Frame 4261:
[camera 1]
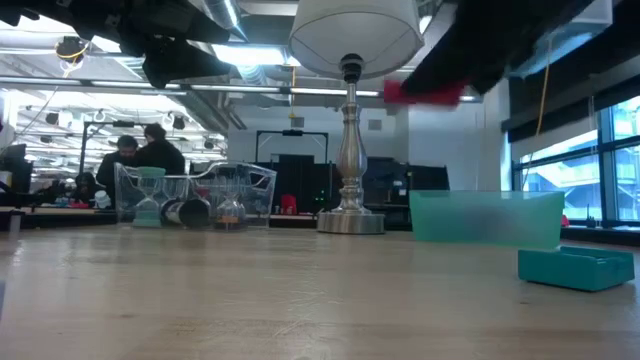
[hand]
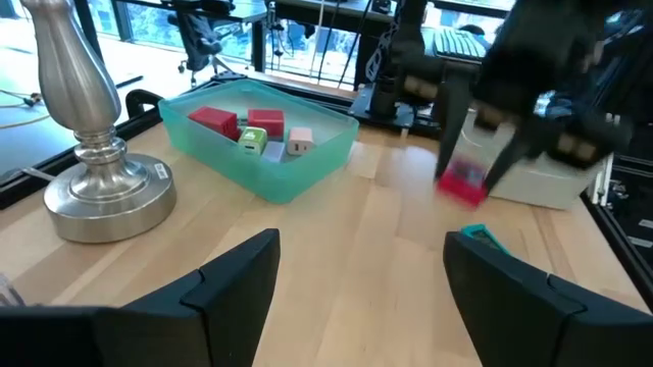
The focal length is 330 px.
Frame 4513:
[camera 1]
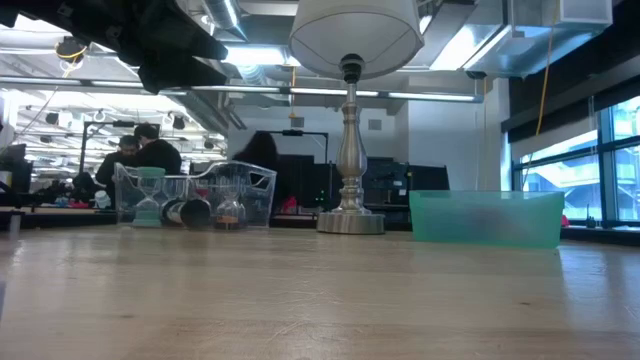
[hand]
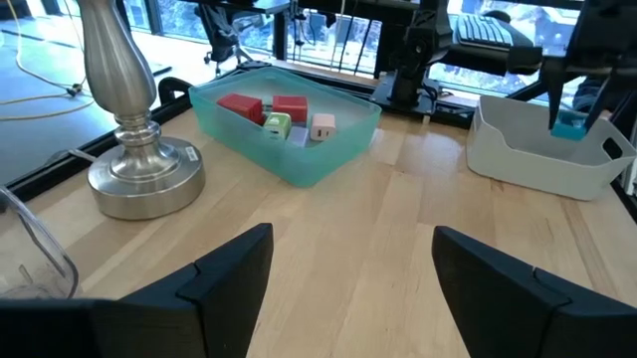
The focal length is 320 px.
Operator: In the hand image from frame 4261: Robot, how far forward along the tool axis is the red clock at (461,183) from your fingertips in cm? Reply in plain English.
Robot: Ignoring sideways offset, the red clock at (461,183) is ahead of the fingertips along the approach axis by 13.8 cm.
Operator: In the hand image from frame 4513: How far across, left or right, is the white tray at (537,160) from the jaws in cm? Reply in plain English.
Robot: In the left-right direction, the white tray at (537,160) is displaced from the claw by 28.9 cm right.
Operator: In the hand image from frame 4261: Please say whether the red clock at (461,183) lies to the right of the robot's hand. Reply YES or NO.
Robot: YES
